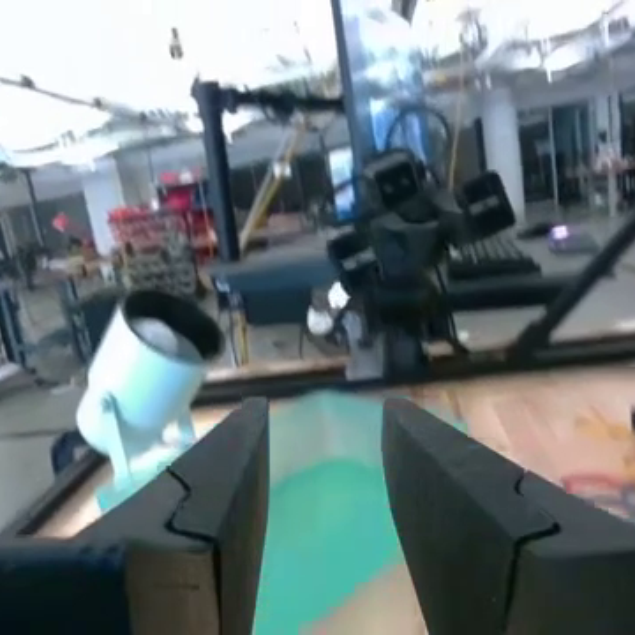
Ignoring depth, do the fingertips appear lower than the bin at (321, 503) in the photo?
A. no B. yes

A. no

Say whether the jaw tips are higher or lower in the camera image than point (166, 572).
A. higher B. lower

A. higher

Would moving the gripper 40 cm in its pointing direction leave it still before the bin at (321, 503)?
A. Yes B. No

B. No

